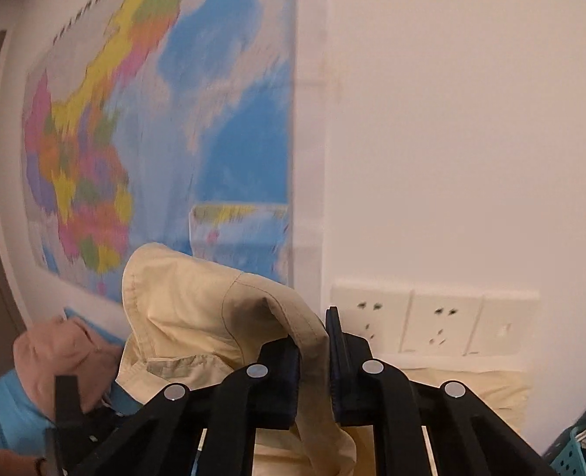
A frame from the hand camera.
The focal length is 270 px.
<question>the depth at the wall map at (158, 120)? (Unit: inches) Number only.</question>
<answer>12.0</answer>
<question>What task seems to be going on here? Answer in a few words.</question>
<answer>lifting or handling fabric</answer>
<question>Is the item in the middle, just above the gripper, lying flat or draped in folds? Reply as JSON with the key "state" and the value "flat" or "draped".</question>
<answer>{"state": "draped"}</answer>
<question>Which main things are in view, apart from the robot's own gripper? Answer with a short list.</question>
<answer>colourful map, beige cloth item, white wall sockets</answer>
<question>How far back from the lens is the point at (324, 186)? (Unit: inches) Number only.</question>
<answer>10.3</answer>
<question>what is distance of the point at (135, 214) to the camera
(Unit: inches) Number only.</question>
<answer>14.3</answer>
